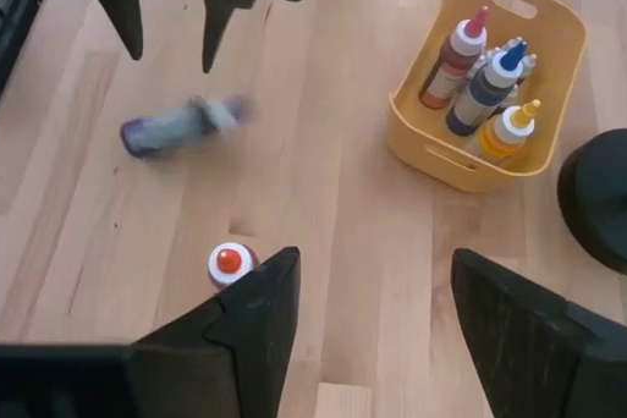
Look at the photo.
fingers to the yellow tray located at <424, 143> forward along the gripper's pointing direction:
24 centimeters.
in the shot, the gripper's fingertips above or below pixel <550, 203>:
Below.
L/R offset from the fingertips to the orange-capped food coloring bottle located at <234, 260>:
8 centimeters left.
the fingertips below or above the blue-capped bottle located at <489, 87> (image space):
Below.
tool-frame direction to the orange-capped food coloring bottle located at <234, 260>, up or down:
Down.
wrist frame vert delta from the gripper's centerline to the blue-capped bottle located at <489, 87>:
3 centimeters up.
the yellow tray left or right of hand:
Right.
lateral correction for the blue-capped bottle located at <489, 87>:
Right.
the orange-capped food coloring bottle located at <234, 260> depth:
25 centimeters.
